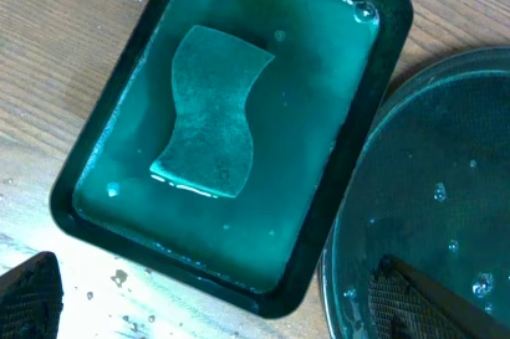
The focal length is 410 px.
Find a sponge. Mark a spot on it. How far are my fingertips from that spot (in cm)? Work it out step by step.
Where the fingertips would meet: at (213, 276), depth ≈ 9.5 cm
Sponge: at (215, 107), depth ≈ 29.6 cm
Ahead = object depth - fingertip depth = 29.6 - 9.5 = 20.1 cm
Right of the fingertips ≈ 0.0 cm
Down from the fingertips ≈ -5.3 cm
Straight-line distance = √(ahead² + right² + down²) = √(20.1² + 0.0² + (-5.3)²) = 20.8 cm
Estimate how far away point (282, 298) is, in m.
0.307
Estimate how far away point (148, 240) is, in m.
0.303
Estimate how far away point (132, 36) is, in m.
0.287
